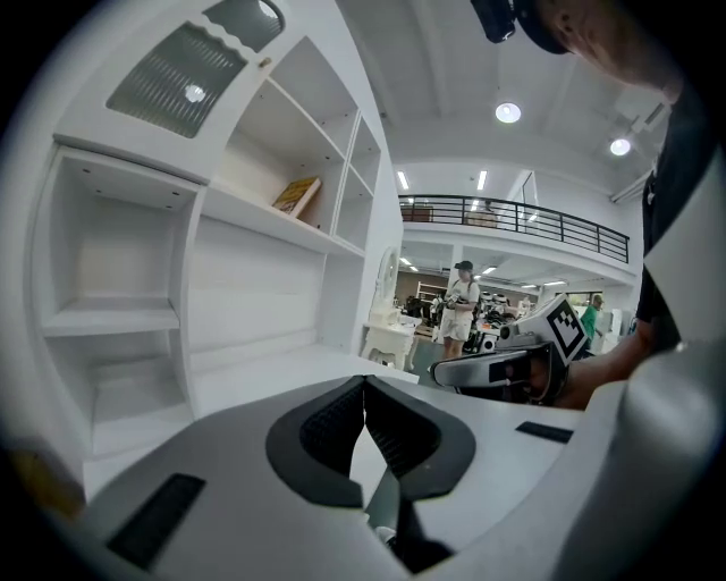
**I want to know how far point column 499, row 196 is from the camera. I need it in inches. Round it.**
159 inches

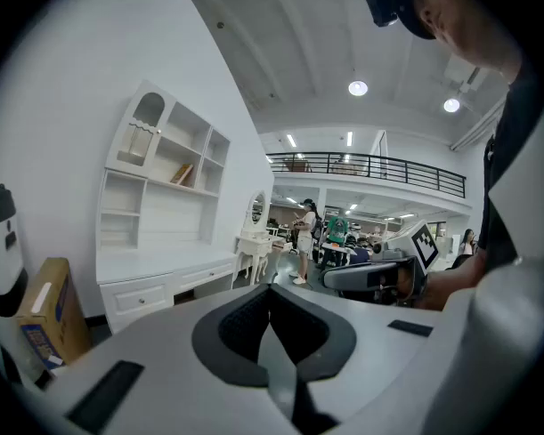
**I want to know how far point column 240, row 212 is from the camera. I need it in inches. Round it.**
83 inches

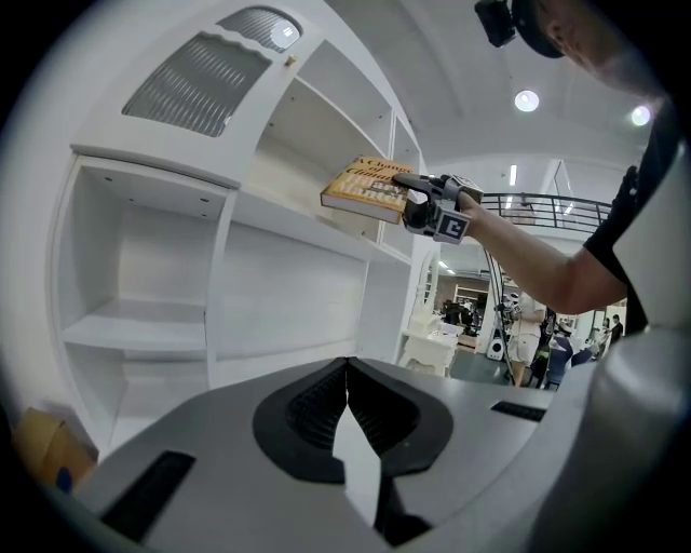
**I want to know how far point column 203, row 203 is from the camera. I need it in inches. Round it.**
9 inches

